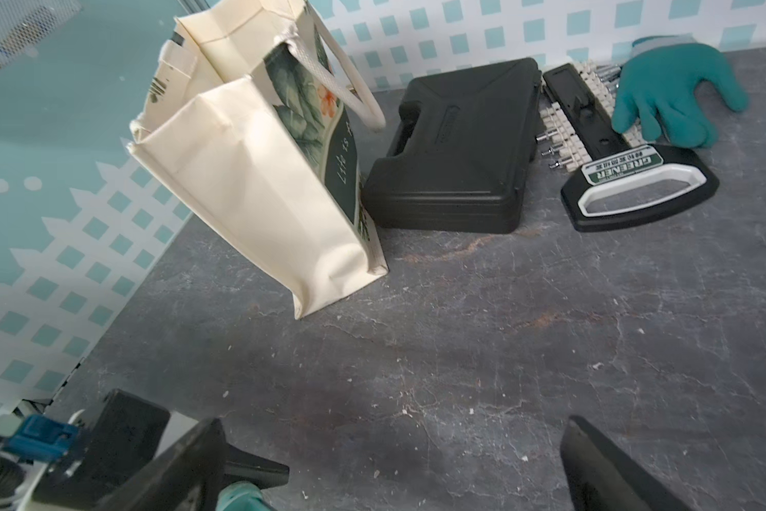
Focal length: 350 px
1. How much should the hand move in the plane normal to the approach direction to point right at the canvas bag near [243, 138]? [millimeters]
left: 134, then up: 33
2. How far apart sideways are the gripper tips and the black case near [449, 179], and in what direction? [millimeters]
right: 58
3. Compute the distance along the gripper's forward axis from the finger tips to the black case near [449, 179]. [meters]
0.319
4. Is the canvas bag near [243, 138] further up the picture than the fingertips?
yes
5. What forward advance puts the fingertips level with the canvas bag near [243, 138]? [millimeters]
245
